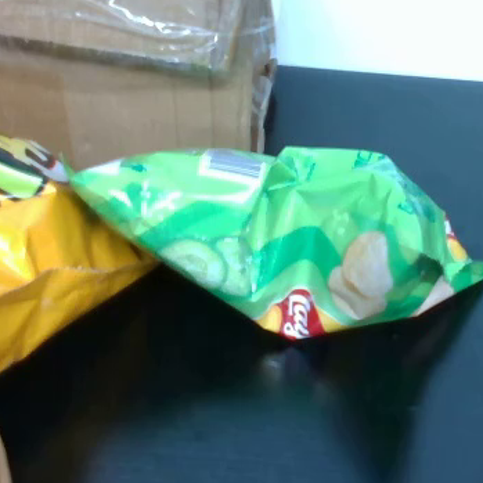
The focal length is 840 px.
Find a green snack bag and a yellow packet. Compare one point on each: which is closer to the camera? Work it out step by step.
Green snack bag: pixel (314, 241), depth ≈ 38.1 cm
Yellow packet: pixel (20, 259), depth ≈ 33.6 cm
Compare the depths: 33.6 < 38.1
Closer to the camera: yellow packet
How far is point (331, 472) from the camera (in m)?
0.351
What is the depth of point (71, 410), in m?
0.364
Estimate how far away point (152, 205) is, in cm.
35.9
